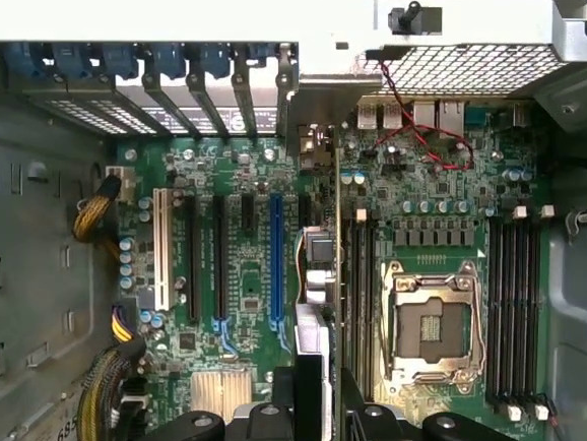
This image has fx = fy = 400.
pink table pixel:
pink table not found
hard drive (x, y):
not in frame
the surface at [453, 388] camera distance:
303 mm
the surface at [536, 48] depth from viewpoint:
185 mm
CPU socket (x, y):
[430, 326]
